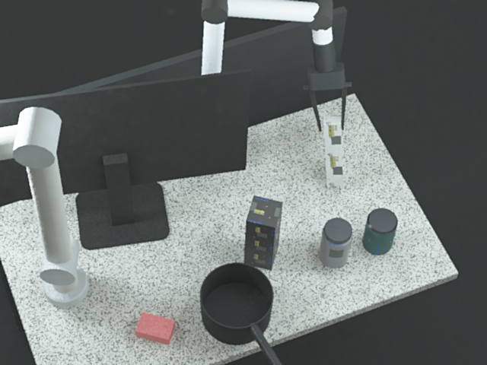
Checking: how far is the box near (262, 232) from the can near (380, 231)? Roughly 0.29 metres.
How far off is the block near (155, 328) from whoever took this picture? Roughly 2.63 metres.
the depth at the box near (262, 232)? Roughly 2.61 metres.
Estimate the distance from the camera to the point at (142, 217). Roughly 2.81 metres.
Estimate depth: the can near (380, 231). Roughly 2.69 metres.
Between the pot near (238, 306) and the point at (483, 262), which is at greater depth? The point at (483, 262).
